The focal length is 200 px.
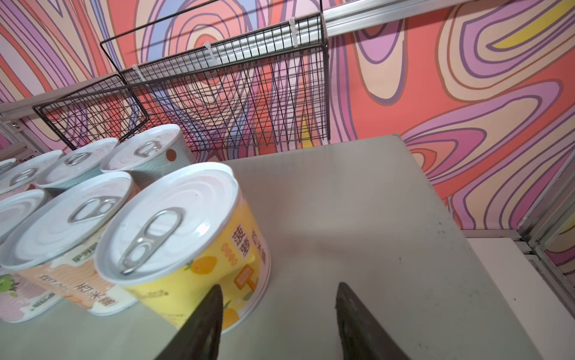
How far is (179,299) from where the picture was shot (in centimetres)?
8.6

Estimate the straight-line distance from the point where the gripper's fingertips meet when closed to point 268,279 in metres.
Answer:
0.036

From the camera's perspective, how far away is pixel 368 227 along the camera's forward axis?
5.48 inches

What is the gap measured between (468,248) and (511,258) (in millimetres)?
488

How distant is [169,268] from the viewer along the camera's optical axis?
0.078 metres

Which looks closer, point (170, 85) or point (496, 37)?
point (496, 37)

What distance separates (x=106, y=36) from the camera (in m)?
0.382

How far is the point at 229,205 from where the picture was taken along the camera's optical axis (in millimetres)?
94

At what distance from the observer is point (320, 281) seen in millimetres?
121

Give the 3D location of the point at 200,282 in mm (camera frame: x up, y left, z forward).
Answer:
(-42, 33, 87)

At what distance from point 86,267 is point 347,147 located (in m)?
0.224

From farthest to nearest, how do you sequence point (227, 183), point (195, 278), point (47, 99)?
1. point (47, 99)
2. point (227, 183)
3. point (195, 278)

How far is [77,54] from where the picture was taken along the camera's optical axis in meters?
0.410

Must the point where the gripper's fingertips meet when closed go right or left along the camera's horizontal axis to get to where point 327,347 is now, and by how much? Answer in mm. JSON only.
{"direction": "right", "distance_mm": 26}

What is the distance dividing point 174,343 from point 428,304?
11.5 centimetres

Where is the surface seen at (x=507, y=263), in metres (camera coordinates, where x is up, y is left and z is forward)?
(-0.158, -0.468, 0.406)

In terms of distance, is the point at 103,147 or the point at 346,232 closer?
the point at 346,232

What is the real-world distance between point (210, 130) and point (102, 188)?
0.337 meters

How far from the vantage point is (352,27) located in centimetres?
27.0

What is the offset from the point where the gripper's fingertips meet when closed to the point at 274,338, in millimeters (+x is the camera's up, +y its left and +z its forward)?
(-28, 0, 12)

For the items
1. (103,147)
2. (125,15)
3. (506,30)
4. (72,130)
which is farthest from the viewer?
(72,130)

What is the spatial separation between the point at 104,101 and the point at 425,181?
62.1 centimetres

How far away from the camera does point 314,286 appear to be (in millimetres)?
121

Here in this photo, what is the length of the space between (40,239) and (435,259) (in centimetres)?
23.3

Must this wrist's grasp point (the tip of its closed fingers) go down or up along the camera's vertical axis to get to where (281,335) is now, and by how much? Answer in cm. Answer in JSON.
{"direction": "down", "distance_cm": 2.7}

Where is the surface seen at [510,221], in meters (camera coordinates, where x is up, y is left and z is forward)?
(-0.090, -0.532, 0.456)

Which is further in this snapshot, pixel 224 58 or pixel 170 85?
pixel 170 85
